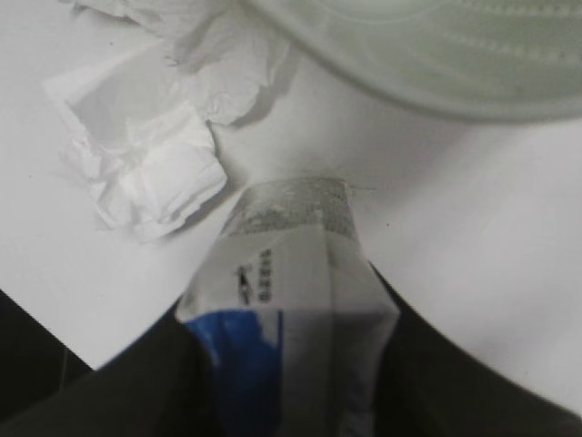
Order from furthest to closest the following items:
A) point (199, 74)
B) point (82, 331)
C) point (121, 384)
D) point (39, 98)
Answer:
point (82, 331) > point (39, 98) > point (199, 74) > point (121, 384)

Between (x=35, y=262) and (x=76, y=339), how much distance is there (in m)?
0.036

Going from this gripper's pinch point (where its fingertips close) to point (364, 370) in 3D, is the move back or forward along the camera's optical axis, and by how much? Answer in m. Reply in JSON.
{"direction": "back", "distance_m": 0.044}

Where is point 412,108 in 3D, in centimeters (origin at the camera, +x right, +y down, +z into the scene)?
(4.3, -3.3, 16.0)

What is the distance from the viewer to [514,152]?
16.1 centimetres

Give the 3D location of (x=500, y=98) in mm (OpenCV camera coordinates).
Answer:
(73, -36, 157)

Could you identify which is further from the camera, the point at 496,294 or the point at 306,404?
the point at 496,294

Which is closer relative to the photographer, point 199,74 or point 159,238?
point 199,74

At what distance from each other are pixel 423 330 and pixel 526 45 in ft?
0.385

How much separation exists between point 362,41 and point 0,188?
150mm

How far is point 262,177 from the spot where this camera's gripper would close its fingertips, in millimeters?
60

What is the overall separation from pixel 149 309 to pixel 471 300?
129 millimetres

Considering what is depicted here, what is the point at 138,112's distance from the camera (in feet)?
0.494

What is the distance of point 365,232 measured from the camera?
0.171 m

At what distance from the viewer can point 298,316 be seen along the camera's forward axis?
2.82 inches

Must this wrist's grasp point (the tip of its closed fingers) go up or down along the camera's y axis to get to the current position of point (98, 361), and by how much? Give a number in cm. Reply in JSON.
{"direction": "down", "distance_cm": 4.3}

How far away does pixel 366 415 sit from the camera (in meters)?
0.080

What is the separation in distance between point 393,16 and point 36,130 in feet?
0.454

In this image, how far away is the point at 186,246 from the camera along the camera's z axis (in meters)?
0.178

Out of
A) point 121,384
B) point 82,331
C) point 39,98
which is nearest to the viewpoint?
point 121,384

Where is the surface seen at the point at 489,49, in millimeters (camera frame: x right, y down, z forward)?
(67, -52, 154)

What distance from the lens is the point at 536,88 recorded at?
15.5 centimetres

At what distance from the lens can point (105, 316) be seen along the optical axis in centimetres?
18.7

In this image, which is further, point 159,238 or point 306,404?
point 159,238

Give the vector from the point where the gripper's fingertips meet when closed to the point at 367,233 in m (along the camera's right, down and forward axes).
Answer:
(0.030, -0.013, 0.050)

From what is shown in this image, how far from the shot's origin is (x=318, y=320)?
7.2 centimetres
